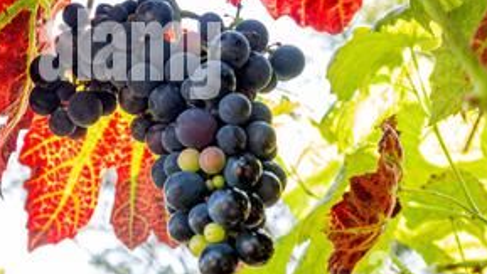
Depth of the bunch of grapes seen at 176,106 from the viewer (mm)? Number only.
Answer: 577
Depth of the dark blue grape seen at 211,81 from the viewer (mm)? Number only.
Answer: 570
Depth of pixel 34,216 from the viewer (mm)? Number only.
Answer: 704
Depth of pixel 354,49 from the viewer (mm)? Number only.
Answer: 774
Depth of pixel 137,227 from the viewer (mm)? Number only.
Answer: 707
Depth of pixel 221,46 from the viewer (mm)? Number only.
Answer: 578
